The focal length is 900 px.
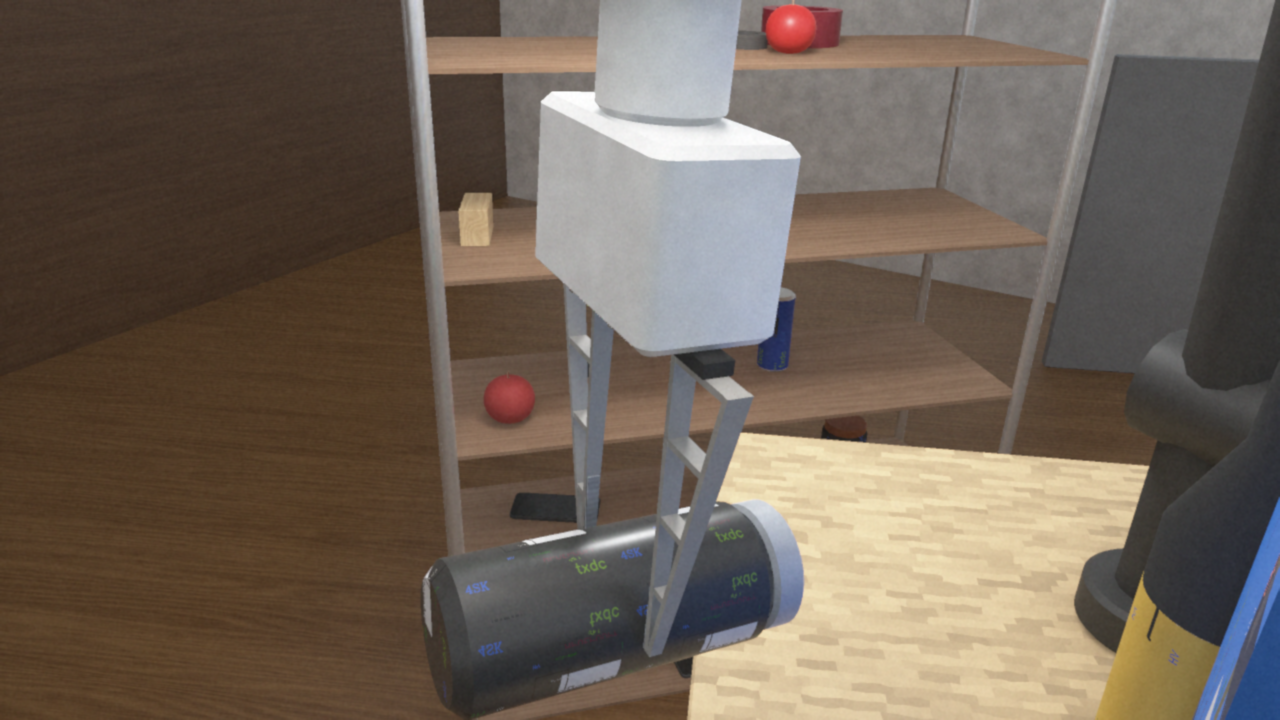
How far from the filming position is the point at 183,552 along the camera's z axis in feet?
6.118

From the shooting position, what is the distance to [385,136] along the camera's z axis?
3.581 meters

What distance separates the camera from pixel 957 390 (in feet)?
4.798

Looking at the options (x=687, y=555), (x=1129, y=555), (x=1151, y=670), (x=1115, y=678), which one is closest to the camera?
(x=687, y=555)

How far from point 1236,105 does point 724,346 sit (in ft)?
8.816

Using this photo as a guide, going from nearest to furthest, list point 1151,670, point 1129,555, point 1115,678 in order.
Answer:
point 1151,670 < point 1115,678 < point 1129,555

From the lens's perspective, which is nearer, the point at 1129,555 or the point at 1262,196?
the point at 1262,196

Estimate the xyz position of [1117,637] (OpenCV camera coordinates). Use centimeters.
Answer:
(32.4, 18.8, 61.4)

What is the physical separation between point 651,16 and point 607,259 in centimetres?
7.2

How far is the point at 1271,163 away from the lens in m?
0.481

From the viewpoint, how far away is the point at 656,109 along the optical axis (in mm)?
269

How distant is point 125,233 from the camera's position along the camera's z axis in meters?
2.762

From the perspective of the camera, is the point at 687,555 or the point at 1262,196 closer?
the point at 687,555

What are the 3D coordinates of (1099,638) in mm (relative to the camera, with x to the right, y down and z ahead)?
(318, 193, 626)

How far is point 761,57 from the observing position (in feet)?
3.864

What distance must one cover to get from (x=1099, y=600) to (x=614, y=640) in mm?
438

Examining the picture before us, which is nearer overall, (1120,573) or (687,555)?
(687,555)

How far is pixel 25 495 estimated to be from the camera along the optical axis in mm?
2033

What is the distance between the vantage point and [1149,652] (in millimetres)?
447

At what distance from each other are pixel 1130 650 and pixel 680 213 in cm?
37.1

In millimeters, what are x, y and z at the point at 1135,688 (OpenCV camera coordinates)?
(251, 167, 459)

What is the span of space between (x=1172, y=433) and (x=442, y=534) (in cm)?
160.2

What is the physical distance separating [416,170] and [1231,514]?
46.76 inches
